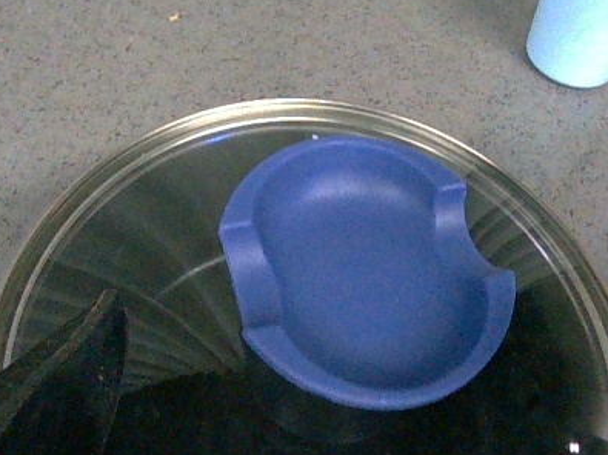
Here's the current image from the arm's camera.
Give me the depth of the knob located at (x=359, y=269). Give it in millimetres. No need to be exact. Number only.
126
Is the spot at pixel (x=367, y=342) nearer the camera than the spot at pixel (x=337, y=182), or is it the reverse?
spot at pixel (x=367, y=342)
So how far away from us is the spot at pixel (x=391, y=148) in this picture in millimetres? No need to be exact. Number only.
136
